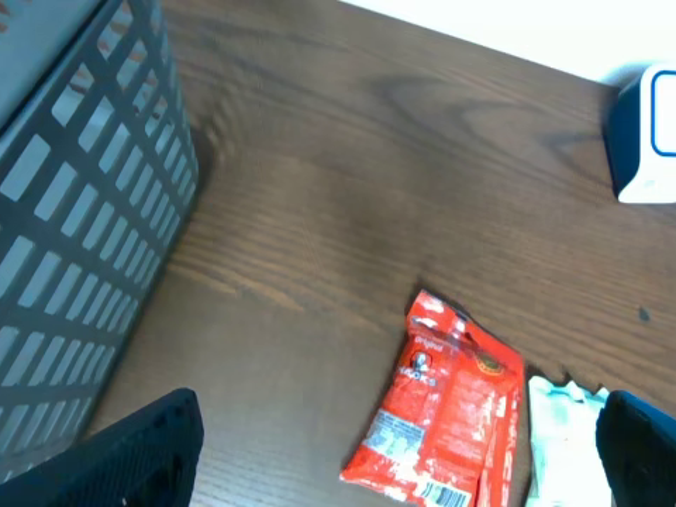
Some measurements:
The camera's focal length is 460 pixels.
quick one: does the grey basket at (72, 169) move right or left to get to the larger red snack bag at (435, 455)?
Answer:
Right.
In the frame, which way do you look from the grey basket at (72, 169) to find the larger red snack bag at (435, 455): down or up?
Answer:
Down.
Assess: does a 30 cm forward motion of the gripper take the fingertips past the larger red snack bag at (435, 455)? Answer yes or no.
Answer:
Yes.
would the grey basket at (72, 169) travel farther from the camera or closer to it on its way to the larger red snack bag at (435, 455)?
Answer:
Farther.
